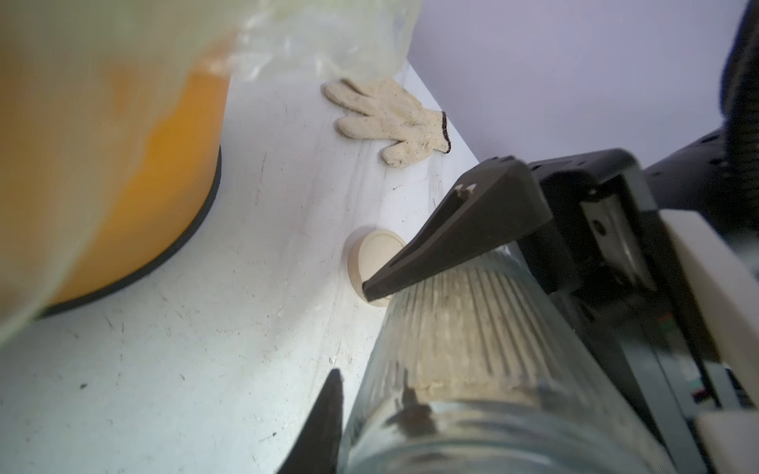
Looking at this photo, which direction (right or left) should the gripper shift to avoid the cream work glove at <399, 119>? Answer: left
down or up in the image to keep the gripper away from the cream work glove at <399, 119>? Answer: down
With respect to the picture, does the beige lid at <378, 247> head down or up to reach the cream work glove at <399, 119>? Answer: up
